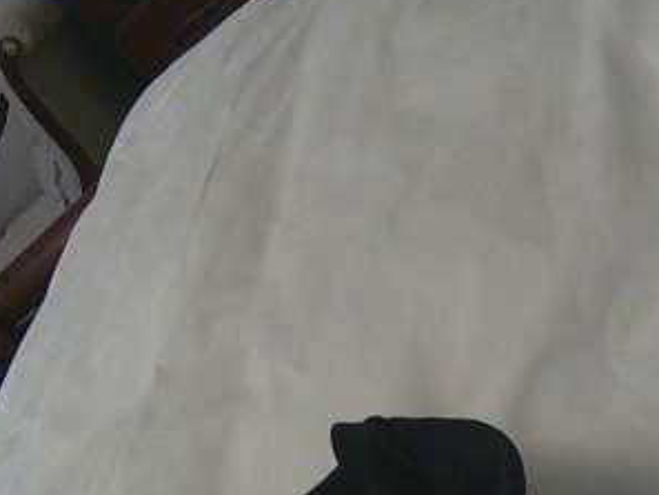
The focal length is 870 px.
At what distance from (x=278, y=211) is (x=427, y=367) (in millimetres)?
299

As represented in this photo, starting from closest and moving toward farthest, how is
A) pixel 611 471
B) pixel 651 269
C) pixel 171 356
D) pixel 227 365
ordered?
1. pixel 611 471
2. pixel 651 269
3. pixel 227 365
4. pixel 171 356

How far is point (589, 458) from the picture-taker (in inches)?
11.73

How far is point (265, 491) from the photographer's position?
1.393 feet

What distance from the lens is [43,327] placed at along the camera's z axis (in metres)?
1.002

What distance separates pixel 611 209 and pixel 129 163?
38.15 inches

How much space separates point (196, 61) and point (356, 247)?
2.944 feet

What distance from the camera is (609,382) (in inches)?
12.35

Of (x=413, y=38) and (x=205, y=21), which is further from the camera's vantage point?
(x=205, y=21)

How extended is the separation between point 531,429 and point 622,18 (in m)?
0.250

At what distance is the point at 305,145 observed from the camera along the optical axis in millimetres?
728

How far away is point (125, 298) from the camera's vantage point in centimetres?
80.3

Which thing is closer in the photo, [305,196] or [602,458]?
[602,458]

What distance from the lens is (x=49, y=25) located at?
9.453 ft

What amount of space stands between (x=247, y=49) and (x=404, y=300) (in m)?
0.754

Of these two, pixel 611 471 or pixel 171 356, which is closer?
pixel 611 471

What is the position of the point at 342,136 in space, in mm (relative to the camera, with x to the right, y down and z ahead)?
(12, -82, 677)

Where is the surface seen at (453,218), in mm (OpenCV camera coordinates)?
(67, -15, 466)

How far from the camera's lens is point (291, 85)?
2.893 feet

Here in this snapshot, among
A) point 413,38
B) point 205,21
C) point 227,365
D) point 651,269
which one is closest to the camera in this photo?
point 651,269

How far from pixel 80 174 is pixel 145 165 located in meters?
1.828

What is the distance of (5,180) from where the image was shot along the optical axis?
3.659 metres

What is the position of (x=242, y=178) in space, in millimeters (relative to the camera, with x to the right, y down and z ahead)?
(-71, -57, 778)
